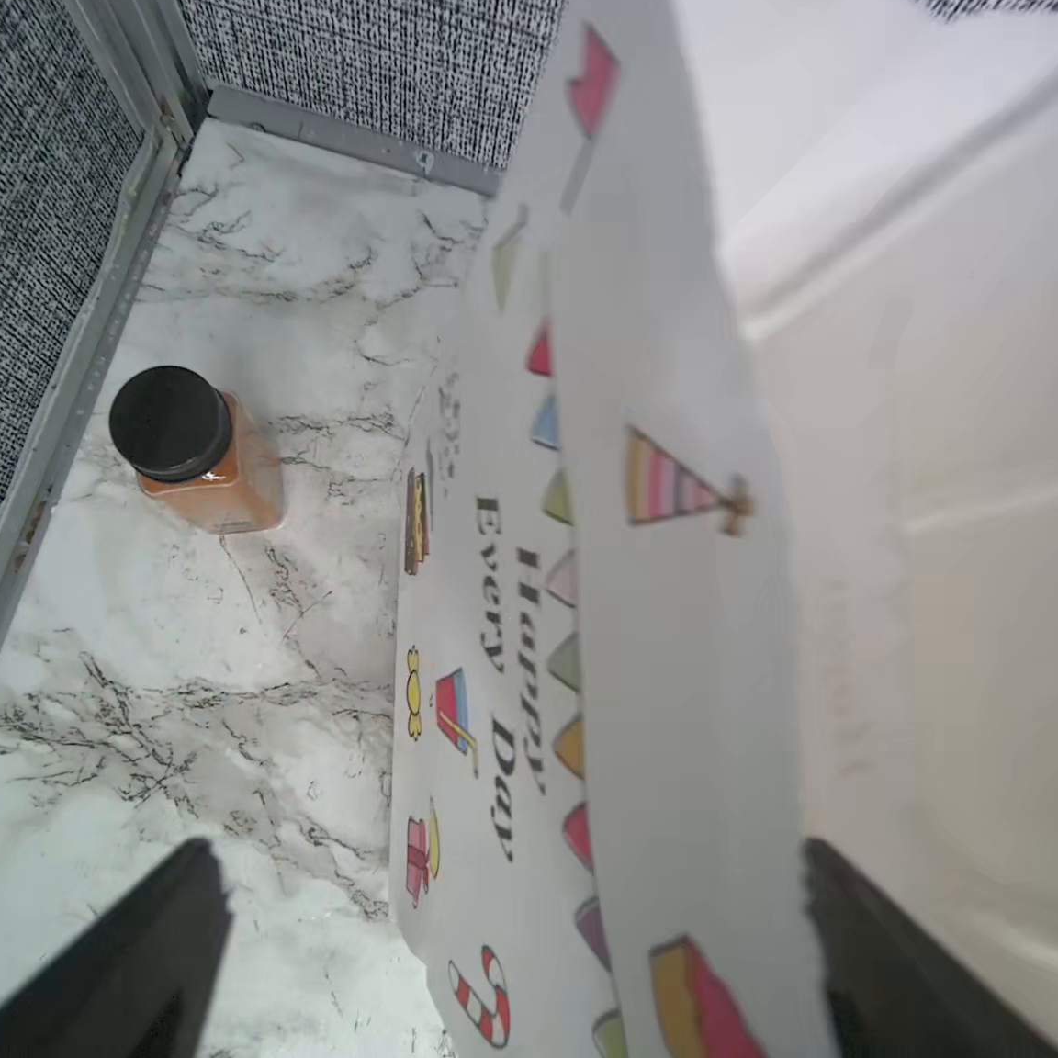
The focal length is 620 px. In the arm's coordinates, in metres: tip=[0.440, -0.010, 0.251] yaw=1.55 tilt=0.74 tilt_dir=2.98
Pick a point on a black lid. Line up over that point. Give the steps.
Black lid: at (171, 430)
Going straight down, the gripper lands at: (433, 742)
Offset right in the picture: about -0.109 m
Offset up in the picture: about 0.118 m
Picture right, in the arm's axes = (cos(yaw), sin(yaw)) = (cos(1.55), sin(1.55)) = (0.021, 1.000)
Picture up, in the arm's axes = (-sin(yaw), cos(yaw)) = (-1.000, 0.021)
Move = offset right * picture right + offset up * picture up = -0.109 * (0.021, 1.000) + 0.118 * (-1.000, 0.021) = (-0.120, -0.107) m
New position = tip + move = (0.440, -0.010) + (-0.120, -0.107) = (0.320, -0.117) m
Distance to move = sqrt((-0.120)^2 + (-0.107)^2) = 0.161 m
Lined up already (within 0.02 m)? 0.161 >= 0.02, so no
